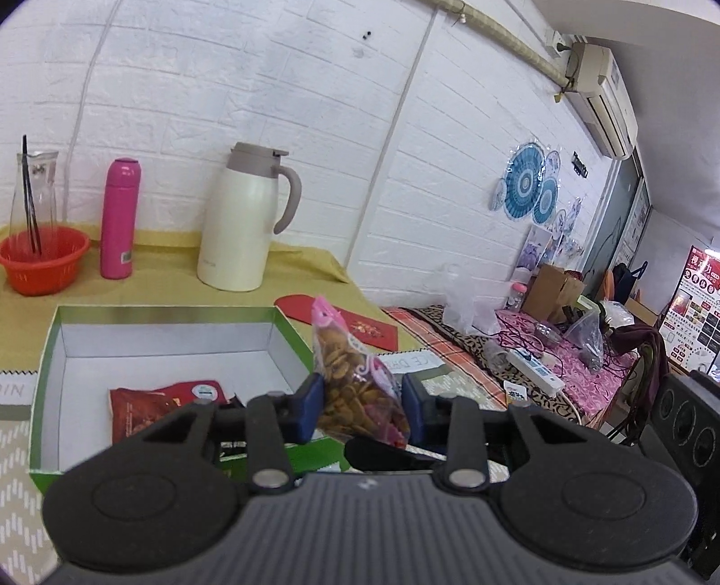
**Give me the range from the camera to the spot at (307, 294). In centimetres, please.**
65.9

**Which has the larger depth value, the spot at (583, 524) or the spot at (174, 56)?**
spot at (174, 56)

**Judging by depth only, is the spot at (538, 221) nearer to the viewer than the red packet at (152, 400)? If something is missing from the image, reply "absent".**
no

**At what distance from the camera does the cream jug appear? In centimetres, please. If something is missing from the image, reply "absent".**
52.5

**Can the camera see the pink bottle right now?**
yes

